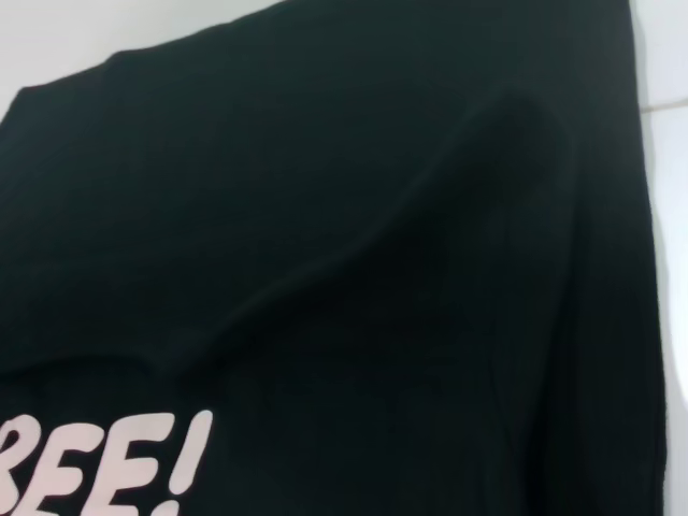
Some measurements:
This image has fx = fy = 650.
When the spot at pixel (337, 214) and the spot at pixel (363, 409) are compared by camera distance, the farther is the spot at pixel (337, 214).
The camera sees the spot at pixel (533, 457) at a depth of 219 millimeters.
The spot at pixel (165, 369) is at a depth of 310 millimeters.
The camera is separated from the spot at pixel (634, 323) by 234 millimeters.
